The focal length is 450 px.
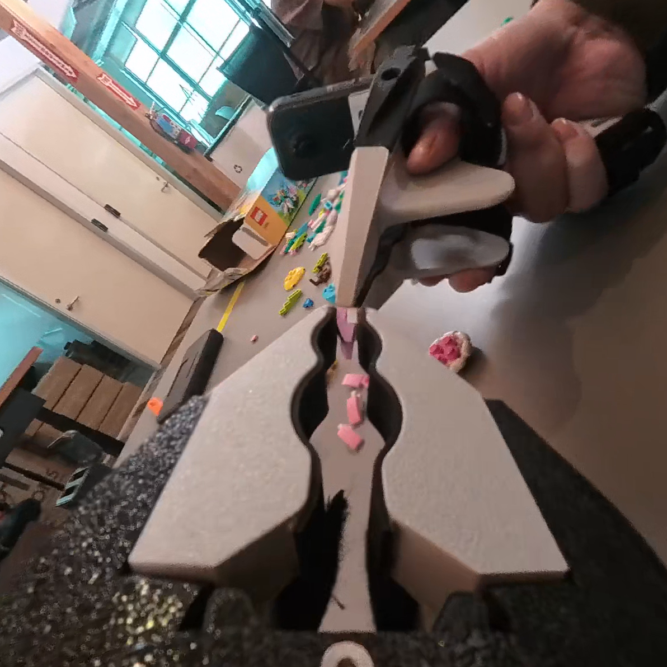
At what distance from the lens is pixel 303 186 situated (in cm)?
69.6

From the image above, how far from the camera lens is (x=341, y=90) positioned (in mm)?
253

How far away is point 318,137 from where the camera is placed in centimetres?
26.6

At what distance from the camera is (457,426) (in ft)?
0.286

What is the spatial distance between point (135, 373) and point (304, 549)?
174.26 inches

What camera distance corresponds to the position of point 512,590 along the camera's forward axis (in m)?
0.060

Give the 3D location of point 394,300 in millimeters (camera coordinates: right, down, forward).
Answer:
(44, -23, 319)

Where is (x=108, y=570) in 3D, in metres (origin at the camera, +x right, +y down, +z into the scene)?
(-0.031, 0.033, 0.062)

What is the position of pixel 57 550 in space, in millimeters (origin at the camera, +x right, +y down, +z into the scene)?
(-40, 32, 65)

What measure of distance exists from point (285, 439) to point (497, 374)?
0.148 meters

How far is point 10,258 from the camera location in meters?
3.853

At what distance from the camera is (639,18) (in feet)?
0.643

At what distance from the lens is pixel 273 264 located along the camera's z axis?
0.620 meters

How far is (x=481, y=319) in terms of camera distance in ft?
0.777
